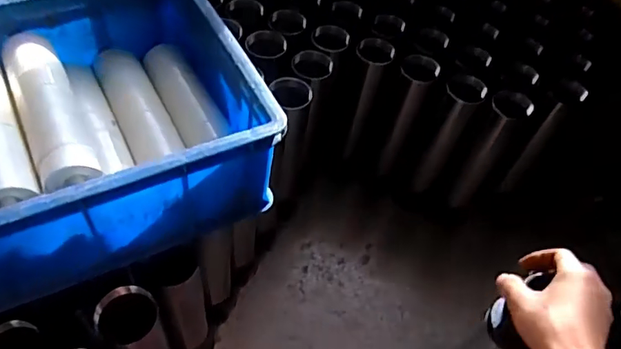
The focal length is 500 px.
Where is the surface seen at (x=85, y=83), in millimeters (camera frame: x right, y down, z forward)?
(-278, -113, 610)

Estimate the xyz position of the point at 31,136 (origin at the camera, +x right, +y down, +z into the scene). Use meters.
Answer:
(-0.289, -0.040, 0.506)

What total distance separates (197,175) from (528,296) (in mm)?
326

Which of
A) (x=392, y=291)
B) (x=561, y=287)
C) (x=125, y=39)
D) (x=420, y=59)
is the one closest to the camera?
(x=561, y=287)

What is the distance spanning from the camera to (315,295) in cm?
85.6

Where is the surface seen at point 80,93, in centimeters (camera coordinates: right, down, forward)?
(-27.6, -9.7, 59.1)

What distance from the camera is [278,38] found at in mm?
790

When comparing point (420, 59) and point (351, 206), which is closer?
point (420, 59)

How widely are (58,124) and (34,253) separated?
5.36 inches

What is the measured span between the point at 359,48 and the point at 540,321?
536 millimetres

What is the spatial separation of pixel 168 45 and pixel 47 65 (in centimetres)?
15.2

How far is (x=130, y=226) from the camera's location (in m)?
0.500

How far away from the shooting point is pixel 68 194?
1.323 ft

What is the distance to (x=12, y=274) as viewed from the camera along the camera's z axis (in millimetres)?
461

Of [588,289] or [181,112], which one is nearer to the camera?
[588,289]

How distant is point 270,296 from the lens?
84.4cm

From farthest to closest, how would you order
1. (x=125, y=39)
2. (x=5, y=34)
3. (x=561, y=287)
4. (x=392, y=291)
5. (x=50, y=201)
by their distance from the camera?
(x=392, y=291) → (x=125, y=39) → (x=5, y=34) → (x=561, y=287) → (x=50, y=201)

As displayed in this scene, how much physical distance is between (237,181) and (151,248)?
0.124 meters

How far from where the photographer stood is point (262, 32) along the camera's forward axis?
797mm

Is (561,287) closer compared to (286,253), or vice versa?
(561,287)

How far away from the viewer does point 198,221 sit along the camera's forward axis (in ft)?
1.818

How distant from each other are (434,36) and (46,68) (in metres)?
0.593

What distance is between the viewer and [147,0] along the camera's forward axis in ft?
2.004
